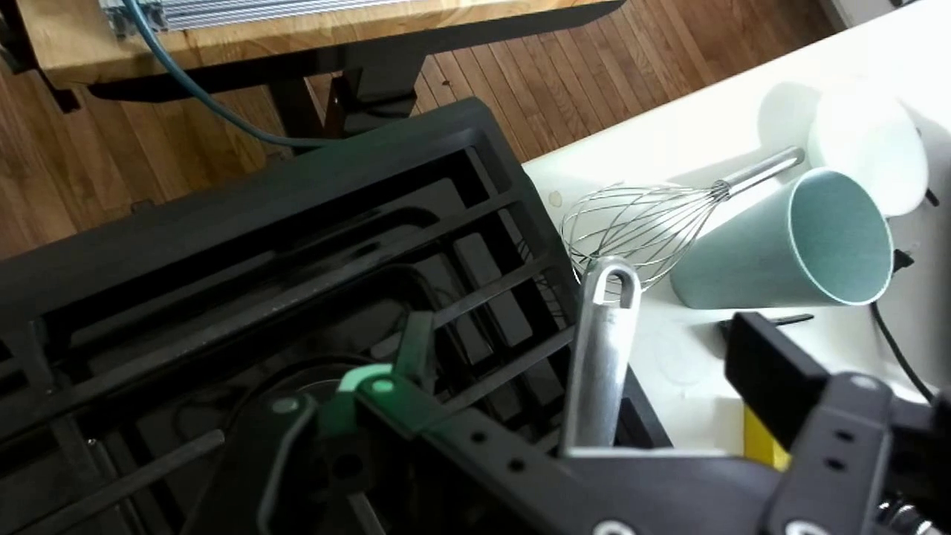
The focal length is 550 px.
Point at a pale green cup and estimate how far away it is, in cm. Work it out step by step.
Position in the image: (758, 245)
Opposite edges: (779, 188), (783, 307)
Size in the image = sqrt((783 - 779)^2 + (307 - 188)^2) = 119 px
Real size ≈ 7.6 cm
Distance = focal length * real size / size in the image = 550 * 7.6 / 119 = 35.1 cm
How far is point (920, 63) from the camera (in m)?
0.620
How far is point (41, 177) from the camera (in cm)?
108.3
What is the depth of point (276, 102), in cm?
120.9
